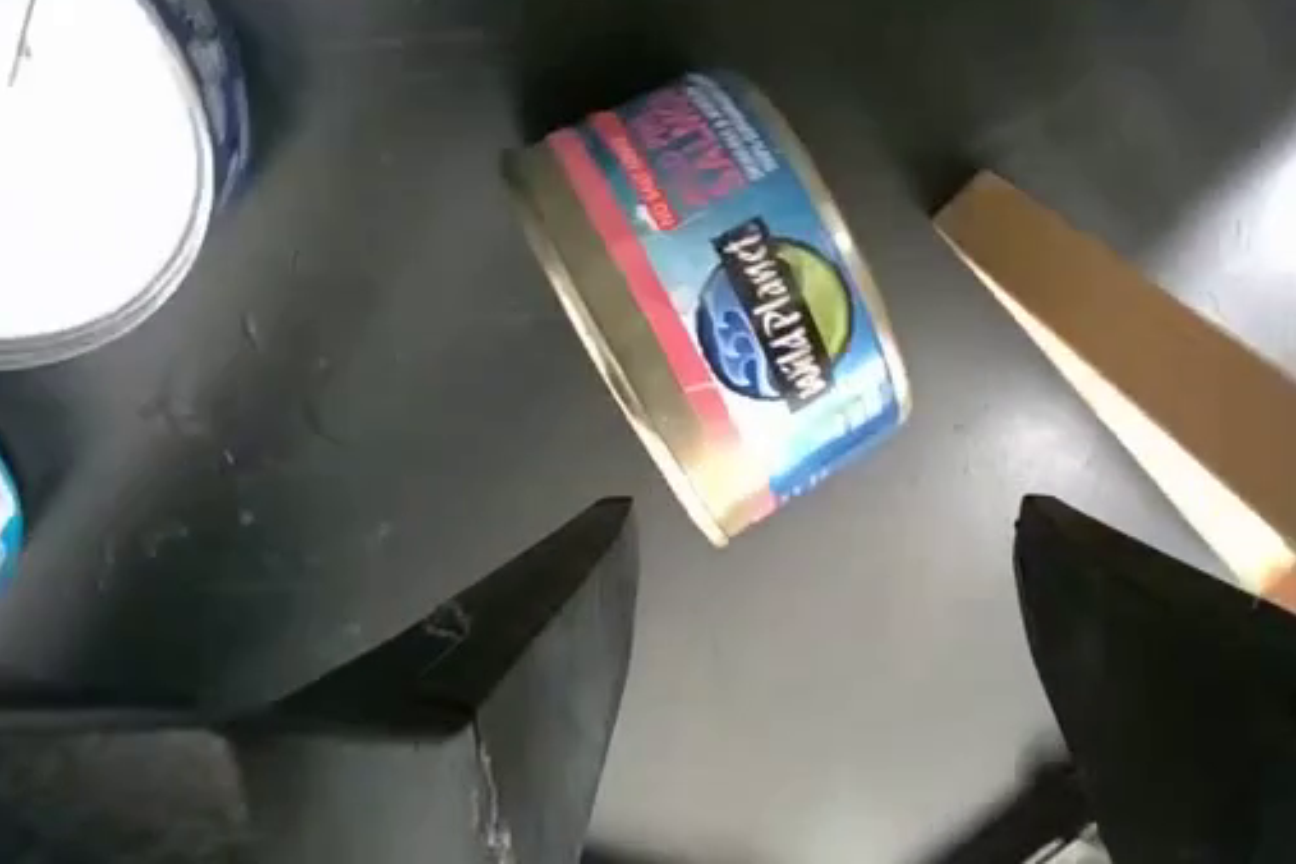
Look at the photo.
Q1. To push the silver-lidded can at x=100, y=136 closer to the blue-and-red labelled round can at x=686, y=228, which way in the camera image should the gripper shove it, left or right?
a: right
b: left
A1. a: right

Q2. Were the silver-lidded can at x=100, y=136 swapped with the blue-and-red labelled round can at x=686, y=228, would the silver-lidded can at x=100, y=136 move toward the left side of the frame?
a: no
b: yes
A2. a: no

